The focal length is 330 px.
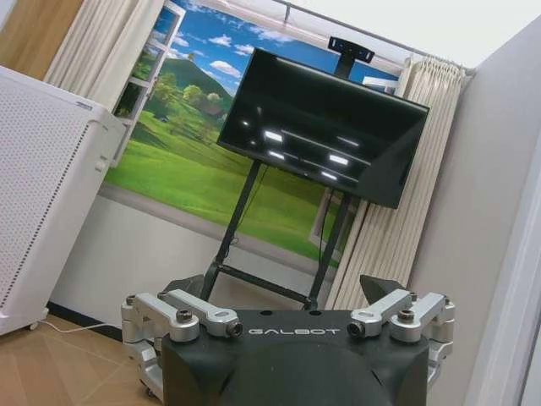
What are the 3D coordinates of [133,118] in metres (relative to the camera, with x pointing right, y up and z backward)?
(-0.767, 0.500, -1.913)

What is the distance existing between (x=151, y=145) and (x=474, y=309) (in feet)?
5.749

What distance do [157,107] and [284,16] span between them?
94.1 centimetres

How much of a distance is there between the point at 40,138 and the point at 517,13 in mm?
2194

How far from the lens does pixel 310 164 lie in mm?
1653

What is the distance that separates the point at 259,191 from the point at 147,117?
0.784 m

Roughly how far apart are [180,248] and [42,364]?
0.782 meters

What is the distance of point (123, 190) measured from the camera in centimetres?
186.6

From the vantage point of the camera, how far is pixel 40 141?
134.0cm

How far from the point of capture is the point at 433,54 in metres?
1.923

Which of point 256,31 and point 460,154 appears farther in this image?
point 256,31

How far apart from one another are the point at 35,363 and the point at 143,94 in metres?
1.439

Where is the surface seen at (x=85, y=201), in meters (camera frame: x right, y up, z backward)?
(-0.837, 0.015, -1.528)

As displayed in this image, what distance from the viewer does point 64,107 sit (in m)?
1.360

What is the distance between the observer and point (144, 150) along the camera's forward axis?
1897mm

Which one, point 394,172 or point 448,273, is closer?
point 448,273

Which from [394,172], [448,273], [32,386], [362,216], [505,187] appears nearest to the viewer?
[32,386]

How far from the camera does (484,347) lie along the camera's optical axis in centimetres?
106.1

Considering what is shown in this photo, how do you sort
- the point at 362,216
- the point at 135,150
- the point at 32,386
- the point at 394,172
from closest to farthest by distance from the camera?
the point at 32,386 → the point at 394,172 → the point at 362,216 → the point at 135,150

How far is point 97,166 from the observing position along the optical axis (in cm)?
151.1

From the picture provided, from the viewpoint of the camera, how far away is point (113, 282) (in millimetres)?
1808

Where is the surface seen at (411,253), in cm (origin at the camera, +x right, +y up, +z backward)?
(75.5, -25.2, -171.4)

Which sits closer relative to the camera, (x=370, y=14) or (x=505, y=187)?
(x=505, y=187)
